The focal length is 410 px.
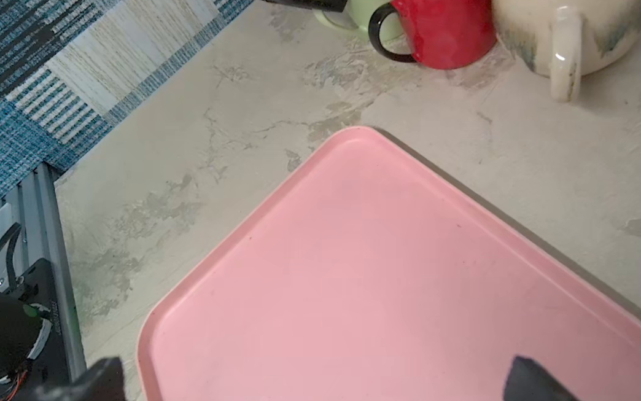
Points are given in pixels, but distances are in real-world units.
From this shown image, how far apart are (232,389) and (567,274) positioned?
0.765 ft

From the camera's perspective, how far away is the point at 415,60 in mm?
382

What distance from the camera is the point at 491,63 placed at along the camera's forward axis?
361 mm

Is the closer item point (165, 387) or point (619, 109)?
point (619, 109)

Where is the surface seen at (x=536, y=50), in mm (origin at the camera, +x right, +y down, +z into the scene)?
(153, -100, 285)

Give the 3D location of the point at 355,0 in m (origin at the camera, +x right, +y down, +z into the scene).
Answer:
(0.034, -0.185, 0.390)

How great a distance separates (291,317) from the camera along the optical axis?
32.2cm

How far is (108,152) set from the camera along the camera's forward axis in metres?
0.57

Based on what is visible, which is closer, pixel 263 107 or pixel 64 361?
pixel 64 361

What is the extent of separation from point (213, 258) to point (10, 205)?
1.428ft

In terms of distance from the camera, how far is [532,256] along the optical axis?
10.43 inches

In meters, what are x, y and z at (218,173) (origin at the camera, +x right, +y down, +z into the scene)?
(-0.110, -0.029, 0.447)

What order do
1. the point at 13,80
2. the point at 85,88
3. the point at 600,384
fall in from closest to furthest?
1. the point at 600,384
2. the point at 13,80
3. the point at 85,88

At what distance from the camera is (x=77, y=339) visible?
0.42m

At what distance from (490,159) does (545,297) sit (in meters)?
0.10

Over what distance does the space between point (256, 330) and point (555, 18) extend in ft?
0.96

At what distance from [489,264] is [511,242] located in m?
0.02

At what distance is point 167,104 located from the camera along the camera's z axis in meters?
0.57

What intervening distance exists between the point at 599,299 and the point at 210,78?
0.49 m

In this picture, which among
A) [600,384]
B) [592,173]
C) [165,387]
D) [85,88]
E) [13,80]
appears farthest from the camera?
[85,88]

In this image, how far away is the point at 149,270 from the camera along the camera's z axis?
0.42 metres

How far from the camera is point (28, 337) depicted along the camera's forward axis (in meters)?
0.41
